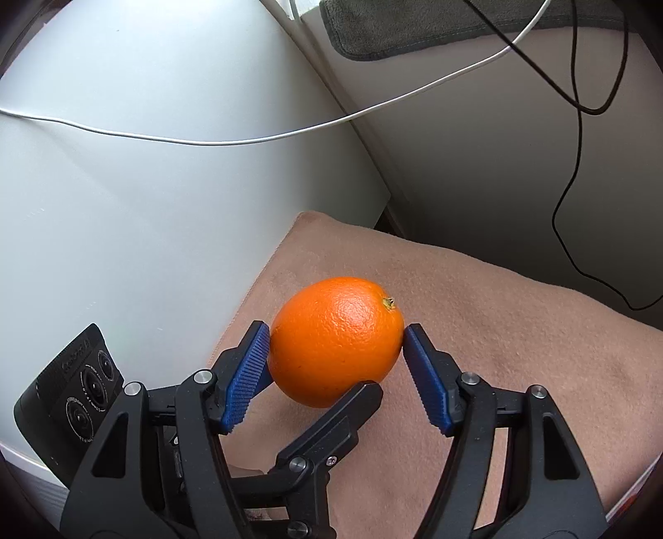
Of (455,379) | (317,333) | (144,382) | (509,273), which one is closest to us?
(455,379)

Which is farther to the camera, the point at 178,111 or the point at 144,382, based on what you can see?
the point at 144,382

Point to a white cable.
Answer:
[248,142]

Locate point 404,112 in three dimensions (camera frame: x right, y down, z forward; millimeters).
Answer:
(77, -163, 237)

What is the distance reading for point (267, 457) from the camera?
16.8cm

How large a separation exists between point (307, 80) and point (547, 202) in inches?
11.84

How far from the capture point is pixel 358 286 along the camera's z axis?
0.373ft

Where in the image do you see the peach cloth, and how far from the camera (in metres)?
(517, 339), 0.125 metres

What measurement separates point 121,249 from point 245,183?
0.438ft

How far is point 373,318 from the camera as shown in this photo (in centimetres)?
10.3

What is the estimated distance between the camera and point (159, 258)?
187mm

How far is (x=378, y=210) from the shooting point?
0.398m

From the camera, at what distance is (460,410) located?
0.195ft

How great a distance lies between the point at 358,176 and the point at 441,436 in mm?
320

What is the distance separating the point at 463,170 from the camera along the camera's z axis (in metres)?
0.256

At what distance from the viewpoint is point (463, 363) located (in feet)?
0.456

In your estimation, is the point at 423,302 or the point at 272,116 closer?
the point at 423,302

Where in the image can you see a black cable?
[576, 165]

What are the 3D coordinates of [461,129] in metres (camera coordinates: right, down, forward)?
(0.129, -0.134, 0.209)

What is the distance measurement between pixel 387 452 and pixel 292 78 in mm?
351

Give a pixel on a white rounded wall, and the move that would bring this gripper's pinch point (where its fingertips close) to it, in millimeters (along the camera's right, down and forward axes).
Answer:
(145, 207), offset (-157, -82, 36)
